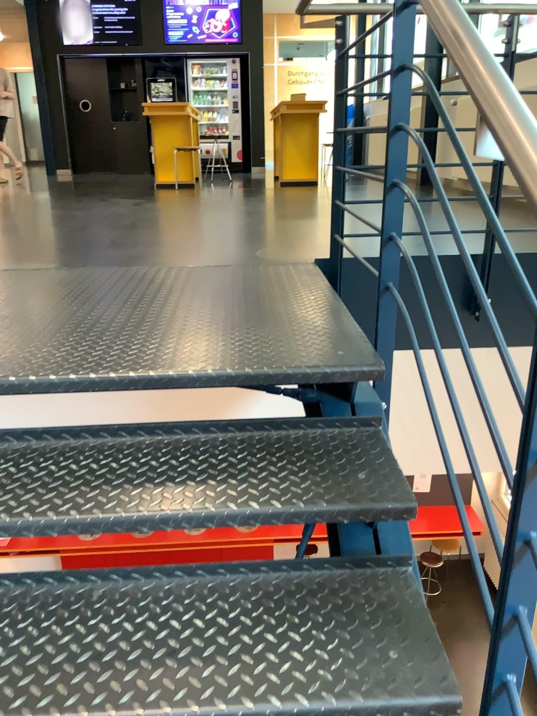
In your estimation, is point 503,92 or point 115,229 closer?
point 503,92

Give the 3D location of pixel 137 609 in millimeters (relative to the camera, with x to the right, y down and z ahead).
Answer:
(-249, 497, 1142)

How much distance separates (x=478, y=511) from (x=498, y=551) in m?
0.10

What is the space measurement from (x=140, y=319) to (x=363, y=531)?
94 cm

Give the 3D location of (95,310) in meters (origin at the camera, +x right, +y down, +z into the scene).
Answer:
(-0.55, -0.13, 1.92)

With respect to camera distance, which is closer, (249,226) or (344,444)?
(344,444)

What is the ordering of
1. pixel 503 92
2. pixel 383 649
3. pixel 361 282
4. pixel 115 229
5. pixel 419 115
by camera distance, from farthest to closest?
pixel 115 229 > pixel 361 282 > pixel 419 115 > pixel 383 649 > pixel 503 92

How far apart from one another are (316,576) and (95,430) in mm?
632

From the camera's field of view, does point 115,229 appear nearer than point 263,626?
No

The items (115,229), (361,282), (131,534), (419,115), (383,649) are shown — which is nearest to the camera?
(383,649)

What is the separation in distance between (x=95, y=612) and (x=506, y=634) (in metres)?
0.73

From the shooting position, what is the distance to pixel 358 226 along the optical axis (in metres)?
3.18

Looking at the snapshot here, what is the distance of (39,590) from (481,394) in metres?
0.92

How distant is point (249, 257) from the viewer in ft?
9.10

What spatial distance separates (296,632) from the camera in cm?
109

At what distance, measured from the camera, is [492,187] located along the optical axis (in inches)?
81.9

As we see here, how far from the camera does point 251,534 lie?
121 cm

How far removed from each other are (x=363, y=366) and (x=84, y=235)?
2.46m

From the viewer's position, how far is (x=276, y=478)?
50.1 inches

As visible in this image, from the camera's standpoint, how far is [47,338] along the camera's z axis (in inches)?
64.8

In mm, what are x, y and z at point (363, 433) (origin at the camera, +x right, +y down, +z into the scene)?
(231, 200, 1433)

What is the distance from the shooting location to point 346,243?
120 inches

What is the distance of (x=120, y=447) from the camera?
55.3 inches
